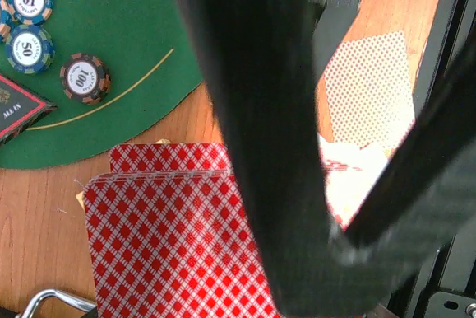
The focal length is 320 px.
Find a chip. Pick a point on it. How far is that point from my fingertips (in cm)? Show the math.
Where the fingertips would meet: at (240, 315), depth ≈ 9.5 cm
Chip: at (30, 47), depth ≈ 26.7 cm
Forward = object depth - fingertip depth = 26.7 - 9.5 = 17.2 cm
Right of the fingertips ≈ -17.5 cm
Down from the fingertips ≈ -16.2 cm
Distance = sqrt(forward^2 + right^2 + down^2) = sqrt(17.2^2 + (-17.5)^2 + (-16.2)^2) = 29.4 cm
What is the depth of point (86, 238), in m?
0.293
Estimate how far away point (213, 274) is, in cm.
7.2
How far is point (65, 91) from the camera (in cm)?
26.8
